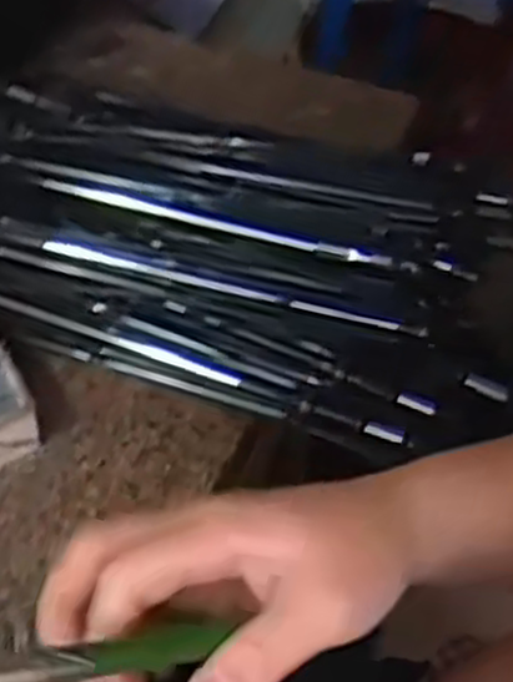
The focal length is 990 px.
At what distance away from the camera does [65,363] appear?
1.839 ft

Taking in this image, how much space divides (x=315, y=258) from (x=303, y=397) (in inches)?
3.13

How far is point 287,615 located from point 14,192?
36.2 cm

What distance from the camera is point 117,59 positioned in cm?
74.6

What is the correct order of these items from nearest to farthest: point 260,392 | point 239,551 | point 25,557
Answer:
point 239,551
point 25,557
point 260,392

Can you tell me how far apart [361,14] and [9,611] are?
1.224 meters

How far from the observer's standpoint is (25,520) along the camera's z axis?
0.508 metres

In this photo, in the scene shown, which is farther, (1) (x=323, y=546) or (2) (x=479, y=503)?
(2) (x=479, y=503)

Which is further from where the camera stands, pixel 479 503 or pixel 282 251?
pixel 282 251

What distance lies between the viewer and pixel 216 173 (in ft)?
1.890

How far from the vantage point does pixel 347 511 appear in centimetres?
32.1

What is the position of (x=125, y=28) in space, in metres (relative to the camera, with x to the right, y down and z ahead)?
(-0.103, -0.241, 0.792)

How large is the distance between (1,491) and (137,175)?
19.8cm

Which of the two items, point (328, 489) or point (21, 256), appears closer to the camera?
point (328, 489)

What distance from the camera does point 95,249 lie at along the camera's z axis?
569 millimetres

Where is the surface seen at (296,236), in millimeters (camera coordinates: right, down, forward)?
(22, -57, 563)

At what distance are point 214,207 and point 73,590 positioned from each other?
0.307 metres

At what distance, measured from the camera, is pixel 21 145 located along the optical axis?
58.5 centimetres

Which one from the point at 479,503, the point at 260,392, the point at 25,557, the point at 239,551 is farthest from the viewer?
the point at 260,392

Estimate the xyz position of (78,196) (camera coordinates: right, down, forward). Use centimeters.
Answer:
(-10.4, -8.3, 58.5)

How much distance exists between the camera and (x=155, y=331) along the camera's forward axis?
55.5cm

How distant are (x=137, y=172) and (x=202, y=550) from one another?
325 millimetres

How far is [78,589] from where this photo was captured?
30.3 centimetres
